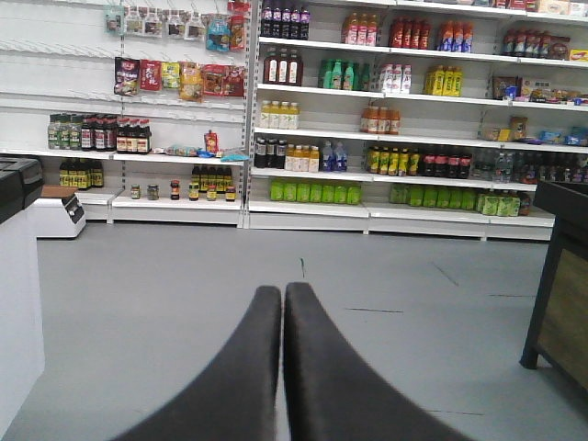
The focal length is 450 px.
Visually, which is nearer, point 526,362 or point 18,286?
point 18,286

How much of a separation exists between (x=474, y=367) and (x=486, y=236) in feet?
5.739

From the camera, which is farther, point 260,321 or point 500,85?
point 500,85

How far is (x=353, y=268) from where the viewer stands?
270.4 centimetres

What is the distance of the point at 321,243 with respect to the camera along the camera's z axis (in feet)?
10.061

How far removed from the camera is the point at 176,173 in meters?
3.429

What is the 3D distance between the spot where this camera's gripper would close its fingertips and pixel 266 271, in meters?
2.488

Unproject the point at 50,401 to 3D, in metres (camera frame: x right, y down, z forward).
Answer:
(-0.720, 0.619, 1.413)

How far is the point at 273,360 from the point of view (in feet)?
0.285

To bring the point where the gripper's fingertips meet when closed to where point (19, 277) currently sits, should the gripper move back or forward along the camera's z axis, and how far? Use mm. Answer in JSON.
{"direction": "forward", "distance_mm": 778}

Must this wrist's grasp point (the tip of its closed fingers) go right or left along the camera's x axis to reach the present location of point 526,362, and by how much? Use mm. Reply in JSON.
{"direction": "right", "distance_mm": 953}

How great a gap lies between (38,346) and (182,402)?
113.5 centimetres

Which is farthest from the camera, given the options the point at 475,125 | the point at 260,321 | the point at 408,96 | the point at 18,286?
the point at 475,125

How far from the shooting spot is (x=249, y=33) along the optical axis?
3.227 m

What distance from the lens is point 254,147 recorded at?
3.288 meters

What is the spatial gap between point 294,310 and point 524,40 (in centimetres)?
366.0

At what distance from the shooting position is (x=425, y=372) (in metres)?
1.788

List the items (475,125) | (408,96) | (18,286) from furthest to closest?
1. (475,125)
2. (408,96)
3. (18,286)

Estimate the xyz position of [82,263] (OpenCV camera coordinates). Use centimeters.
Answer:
(-106.9, 33.1, 242.7)

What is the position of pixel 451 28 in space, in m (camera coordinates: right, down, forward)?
(1.130, -1.169, 3.110)

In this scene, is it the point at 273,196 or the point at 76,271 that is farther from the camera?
the point at 273,196

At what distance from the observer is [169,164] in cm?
340.7

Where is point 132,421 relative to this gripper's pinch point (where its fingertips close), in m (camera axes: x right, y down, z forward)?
(-0.450, 0.625, 1.244)

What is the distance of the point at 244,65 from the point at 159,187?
3.605 ft

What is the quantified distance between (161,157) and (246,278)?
1131 millimetres

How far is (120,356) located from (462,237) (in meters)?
2.571

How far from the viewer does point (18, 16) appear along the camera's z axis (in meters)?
3.079
